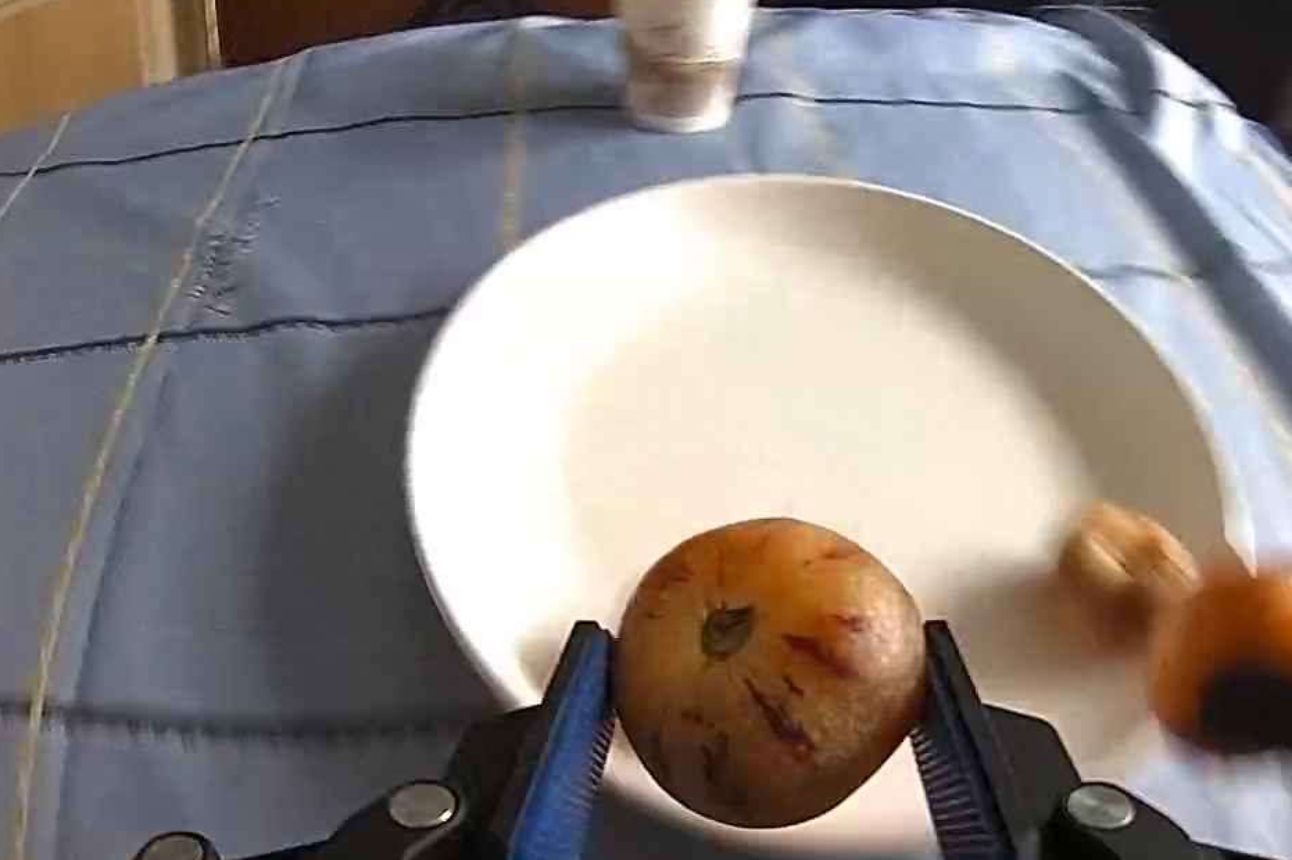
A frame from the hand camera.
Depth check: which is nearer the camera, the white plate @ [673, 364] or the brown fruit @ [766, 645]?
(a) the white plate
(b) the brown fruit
b
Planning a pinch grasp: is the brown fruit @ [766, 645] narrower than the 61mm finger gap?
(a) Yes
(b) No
a
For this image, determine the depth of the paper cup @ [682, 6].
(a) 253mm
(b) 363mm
b
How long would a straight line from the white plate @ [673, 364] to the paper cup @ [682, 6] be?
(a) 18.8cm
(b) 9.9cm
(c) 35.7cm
a
